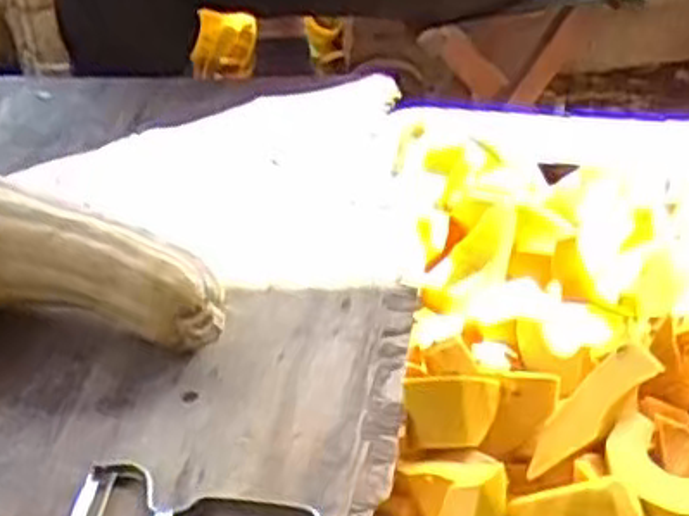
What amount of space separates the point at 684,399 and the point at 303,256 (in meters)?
0.391

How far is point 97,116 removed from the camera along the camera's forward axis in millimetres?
1065

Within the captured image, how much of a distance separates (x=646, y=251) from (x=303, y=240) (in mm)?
299

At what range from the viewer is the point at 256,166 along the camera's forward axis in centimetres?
95.8

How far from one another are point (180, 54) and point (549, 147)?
45.4cm

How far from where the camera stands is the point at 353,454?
26.38 inches

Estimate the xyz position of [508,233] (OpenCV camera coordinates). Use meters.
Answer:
(0.140, -0.020, 0.907)

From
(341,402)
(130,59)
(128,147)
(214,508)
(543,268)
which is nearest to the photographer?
(214,508)

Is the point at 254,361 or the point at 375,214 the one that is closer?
the point at 254,361

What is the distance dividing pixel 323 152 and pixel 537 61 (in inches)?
20.05

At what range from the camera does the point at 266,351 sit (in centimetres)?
76.2

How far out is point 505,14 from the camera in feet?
4.125

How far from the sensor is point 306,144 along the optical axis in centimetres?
96.5

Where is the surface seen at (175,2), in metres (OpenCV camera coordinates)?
(-0.184, -0.278, 1.202)

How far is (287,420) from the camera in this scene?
2.315 feet

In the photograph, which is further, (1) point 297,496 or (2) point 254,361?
(2) point 254,361

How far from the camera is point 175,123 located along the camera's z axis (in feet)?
3.434

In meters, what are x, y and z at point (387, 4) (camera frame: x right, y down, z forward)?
(0.050, -0.286, 1.226)

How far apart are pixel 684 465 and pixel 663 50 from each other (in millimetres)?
908

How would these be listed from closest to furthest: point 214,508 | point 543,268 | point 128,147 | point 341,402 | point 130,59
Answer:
1. point 214,508
2. point 341,402
3. point 543,268
4. point 128,147
5. point 130,59

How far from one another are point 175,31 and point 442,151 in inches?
15.38

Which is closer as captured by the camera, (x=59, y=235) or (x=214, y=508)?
(x=214, y=508)

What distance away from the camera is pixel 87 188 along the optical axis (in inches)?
39.05
